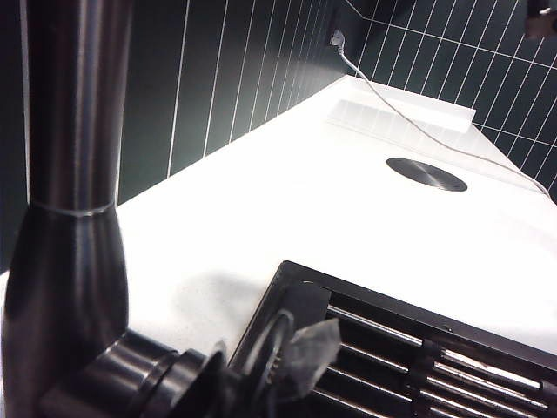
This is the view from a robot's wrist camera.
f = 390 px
The z-distance from the camera to point (528, 111) is 1.662 meters.
The z-distance from the camera to point (489, 341) is 0.349 meters.
The z-distance from the camera to point (80, 394) is 0.130 meters.
